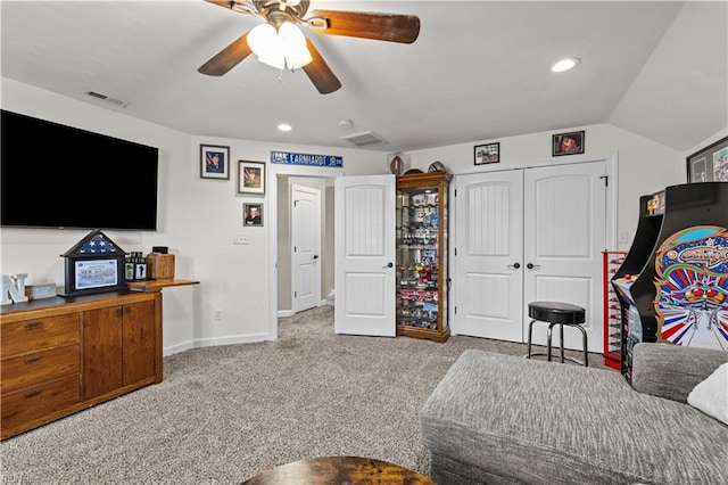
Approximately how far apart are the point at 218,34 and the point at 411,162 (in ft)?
9.53

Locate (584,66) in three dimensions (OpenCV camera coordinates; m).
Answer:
(1.48, -1.18, 2.23)

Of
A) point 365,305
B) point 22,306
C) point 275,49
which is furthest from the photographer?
point 365,305

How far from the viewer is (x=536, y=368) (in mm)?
1796

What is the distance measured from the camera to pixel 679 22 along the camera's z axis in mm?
1710

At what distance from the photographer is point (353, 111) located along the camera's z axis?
3076 millimetres

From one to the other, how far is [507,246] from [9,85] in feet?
15.3

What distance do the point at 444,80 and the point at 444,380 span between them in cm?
206

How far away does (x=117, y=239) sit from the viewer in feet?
10.2

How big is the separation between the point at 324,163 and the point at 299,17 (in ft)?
8.99

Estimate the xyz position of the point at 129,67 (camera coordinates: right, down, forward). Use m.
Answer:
(-1.61, -1.20, 2.27)

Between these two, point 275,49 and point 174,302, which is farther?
point 174,302

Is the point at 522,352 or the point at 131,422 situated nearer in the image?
the point at 131,422

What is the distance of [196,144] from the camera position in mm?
3746

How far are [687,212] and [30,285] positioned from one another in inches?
171

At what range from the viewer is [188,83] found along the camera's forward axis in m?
2.52

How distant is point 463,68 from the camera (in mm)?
2285

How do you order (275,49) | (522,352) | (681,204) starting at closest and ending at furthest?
(275,49), (681,204), (522,352)

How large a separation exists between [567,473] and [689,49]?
90.8 inches

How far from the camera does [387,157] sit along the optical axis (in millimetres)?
4434

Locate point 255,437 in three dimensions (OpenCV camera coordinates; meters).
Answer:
(-0.66, 1.18, 2.00)

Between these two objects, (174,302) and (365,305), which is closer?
(174,302)

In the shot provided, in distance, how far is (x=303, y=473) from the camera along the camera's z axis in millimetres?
1061
